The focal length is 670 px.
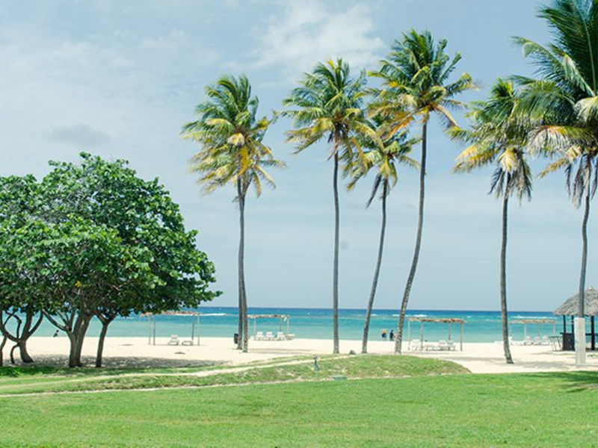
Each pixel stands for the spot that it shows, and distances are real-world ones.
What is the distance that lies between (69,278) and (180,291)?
377 cm

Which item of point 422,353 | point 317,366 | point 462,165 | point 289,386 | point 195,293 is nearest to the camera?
point 289,386

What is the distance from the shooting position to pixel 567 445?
28.9ft

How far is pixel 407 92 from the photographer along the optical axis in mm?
25891

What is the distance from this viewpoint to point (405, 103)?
2544 cm

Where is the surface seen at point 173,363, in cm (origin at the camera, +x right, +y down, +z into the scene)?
(-474, 528, 2528)

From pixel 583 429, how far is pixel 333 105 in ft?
62.9

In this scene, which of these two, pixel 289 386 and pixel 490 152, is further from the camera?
pixel 490 152

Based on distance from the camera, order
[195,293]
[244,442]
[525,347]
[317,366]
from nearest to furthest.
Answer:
[244,442], [317,366], [195,293], [525,347]

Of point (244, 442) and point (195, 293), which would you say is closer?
point (244, 442)

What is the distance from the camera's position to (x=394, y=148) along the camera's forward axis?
28953mm

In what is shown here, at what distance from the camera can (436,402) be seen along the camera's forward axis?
13117 mm

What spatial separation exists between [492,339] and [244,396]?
54180 millimetres

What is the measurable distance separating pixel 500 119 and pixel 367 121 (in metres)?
9.85

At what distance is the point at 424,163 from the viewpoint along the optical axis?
86.2 ft

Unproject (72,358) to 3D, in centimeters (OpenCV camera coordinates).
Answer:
(-734, 434, 2162)

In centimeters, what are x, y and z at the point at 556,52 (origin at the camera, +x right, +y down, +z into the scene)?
(674, -449, 1748)

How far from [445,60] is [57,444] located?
21.7 m

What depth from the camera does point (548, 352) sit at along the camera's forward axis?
105 feet

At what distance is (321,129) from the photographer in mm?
26859

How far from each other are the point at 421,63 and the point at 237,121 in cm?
828

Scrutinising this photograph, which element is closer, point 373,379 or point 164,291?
point 373,379

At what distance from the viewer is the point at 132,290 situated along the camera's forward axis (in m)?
20.2
